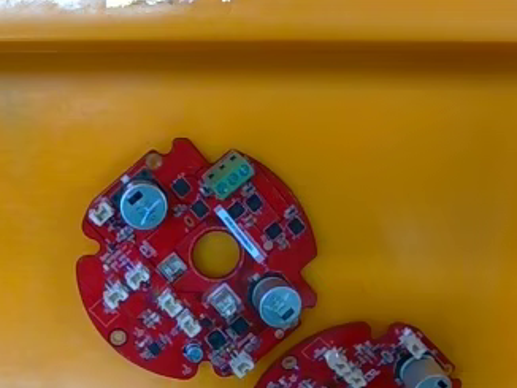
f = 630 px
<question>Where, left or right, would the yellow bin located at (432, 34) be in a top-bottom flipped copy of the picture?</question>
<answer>right</answer>
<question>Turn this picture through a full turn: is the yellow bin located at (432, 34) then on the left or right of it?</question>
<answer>right</answer>
